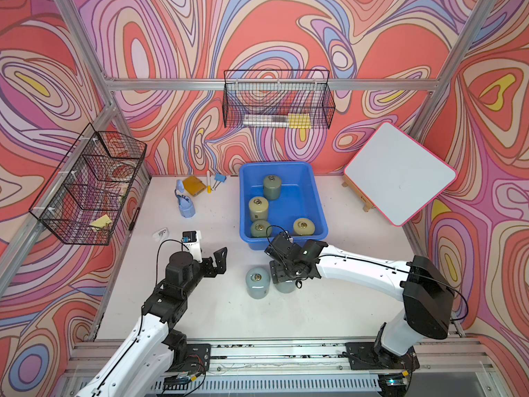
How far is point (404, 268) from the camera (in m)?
0.472
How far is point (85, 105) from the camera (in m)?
0.832
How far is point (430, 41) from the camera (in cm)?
82.2
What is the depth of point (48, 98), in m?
0.681
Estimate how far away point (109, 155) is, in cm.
90.2
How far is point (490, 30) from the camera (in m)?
0.733
